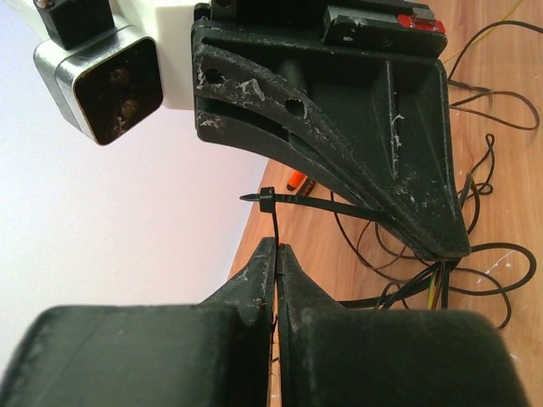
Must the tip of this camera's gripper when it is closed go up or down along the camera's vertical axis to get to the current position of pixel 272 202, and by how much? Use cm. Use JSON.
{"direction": "up", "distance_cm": 2.0}

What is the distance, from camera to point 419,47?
0.432 feet

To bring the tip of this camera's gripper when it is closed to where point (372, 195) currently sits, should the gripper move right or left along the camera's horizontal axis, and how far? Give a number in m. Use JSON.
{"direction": "right", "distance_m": 0.037}

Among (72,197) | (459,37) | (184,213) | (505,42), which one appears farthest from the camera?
(184,213)

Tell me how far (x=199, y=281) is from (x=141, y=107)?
48.8cm

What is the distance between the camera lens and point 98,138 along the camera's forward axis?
0.14 metres

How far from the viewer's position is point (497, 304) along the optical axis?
7.92 inches

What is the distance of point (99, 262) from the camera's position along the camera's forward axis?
53.7cm

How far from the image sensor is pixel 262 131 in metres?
0.14

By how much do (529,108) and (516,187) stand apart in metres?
0.07

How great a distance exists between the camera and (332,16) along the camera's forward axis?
123mm

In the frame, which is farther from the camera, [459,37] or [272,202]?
[459,37]

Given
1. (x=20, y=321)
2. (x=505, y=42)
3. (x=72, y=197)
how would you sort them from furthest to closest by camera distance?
(x=72, y=197) → (x=20, y=321) → (x=505, y=42)

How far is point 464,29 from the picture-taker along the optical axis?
35.5 cm

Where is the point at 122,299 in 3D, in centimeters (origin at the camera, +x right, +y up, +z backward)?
(-25.2, -15.2, -53.7)

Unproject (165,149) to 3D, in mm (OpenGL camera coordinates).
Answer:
(-217, 111, -646)

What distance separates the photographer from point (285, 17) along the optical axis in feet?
0.42

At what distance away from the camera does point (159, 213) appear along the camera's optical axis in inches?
23.81

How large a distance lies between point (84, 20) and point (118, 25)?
1.4 cm

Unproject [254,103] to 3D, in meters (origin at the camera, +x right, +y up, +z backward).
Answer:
(-0.008, 0.040, -0.128)

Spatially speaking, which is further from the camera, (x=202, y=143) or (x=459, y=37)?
(x=202, y=143)

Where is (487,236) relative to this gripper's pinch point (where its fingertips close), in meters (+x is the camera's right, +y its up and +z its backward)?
(0.147, -0.003, -0.078)

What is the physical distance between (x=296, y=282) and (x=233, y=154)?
2.089 ft

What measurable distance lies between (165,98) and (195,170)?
510 millimetres

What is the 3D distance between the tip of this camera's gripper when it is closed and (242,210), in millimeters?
535

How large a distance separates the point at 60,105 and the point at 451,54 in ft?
1.22

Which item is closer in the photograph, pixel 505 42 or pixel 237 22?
pixel 237 22
